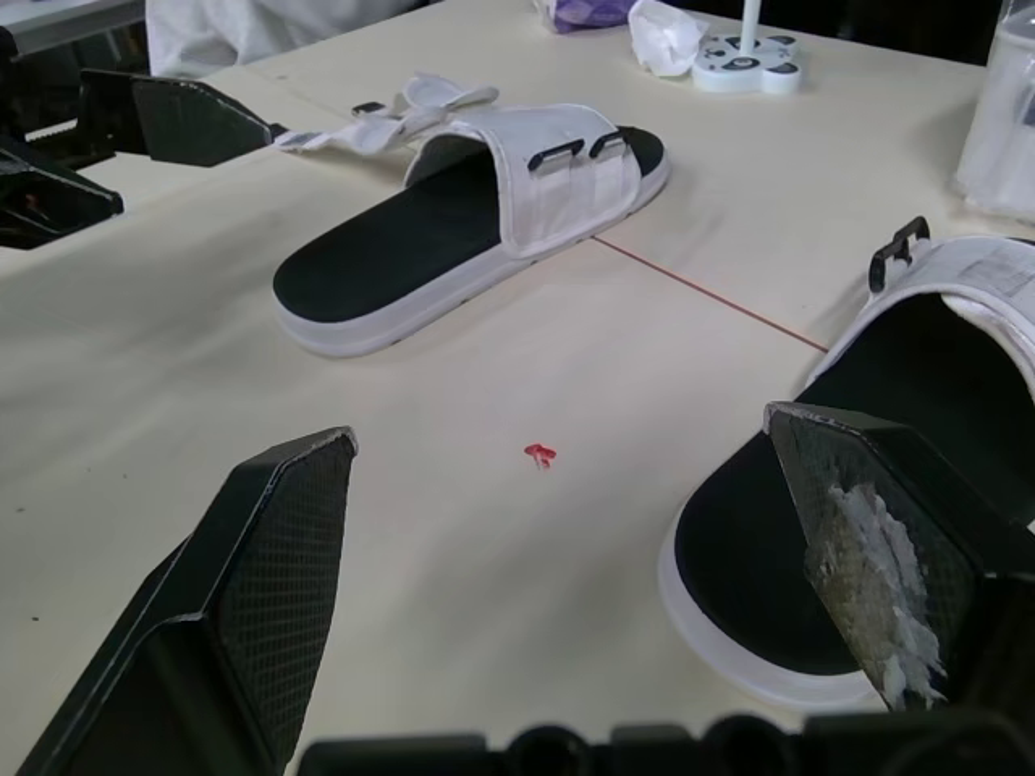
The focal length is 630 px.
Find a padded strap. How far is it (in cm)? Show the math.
Pixel: (566, 165)
Opposite edges: (453, 115), (608, 220)
Size in the image = √((608 − 453)² + (220 − 115)²) = 187 px
True size ≈ 9.5 cm
Distance from the camera = focal length × true size ÷ size in the image = 630 × 9.5 ÷ 187 = 32.0 cm
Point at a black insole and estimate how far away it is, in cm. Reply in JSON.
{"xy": [440, 222], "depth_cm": 31.9}
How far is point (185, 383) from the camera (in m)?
0.277
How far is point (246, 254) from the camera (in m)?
0.333
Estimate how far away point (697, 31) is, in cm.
46.4
